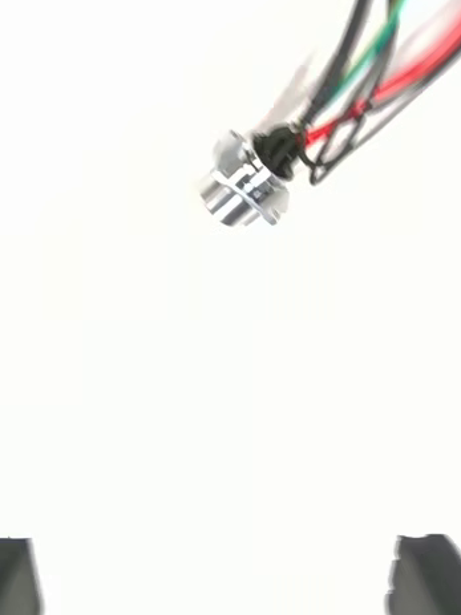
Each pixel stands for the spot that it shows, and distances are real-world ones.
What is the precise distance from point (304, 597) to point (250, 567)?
42 millimetres

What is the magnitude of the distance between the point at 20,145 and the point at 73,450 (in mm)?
158

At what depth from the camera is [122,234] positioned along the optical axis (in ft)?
0.742

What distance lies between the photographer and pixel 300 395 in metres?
0.257

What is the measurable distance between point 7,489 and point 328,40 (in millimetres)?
278

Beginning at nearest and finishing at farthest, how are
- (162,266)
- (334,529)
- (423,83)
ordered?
(423,83) → (162,266) → (334,529)

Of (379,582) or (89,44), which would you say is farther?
(379,582)

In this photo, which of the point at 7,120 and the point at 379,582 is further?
the point at 379,582

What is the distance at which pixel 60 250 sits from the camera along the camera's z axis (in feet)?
0.756

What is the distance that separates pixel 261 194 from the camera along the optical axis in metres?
0.204

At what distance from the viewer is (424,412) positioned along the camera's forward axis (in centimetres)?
25.8

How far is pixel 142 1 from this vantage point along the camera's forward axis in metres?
0.189

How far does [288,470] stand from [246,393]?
0.054 m

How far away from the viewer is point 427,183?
21.2cm

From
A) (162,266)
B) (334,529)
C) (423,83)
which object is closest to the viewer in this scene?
(423,83)

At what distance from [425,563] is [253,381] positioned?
0.154 m

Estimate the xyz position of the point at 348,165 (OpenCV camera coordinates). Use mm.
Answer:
(47, -57, 210)

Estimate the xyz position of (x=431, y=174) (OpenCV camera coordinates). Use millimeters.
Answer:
(81, -53, 210)

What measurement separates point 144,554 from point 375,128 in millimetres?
266

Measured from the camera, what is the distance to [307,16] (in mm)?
189

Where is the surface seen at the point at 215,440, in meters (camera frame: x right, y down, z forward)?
(-0.008, 0.069, 0.271)

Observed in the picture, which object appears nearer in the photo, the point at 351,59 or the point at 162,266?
the point at 351,59

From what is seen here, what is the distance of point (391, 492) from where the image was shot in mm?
281
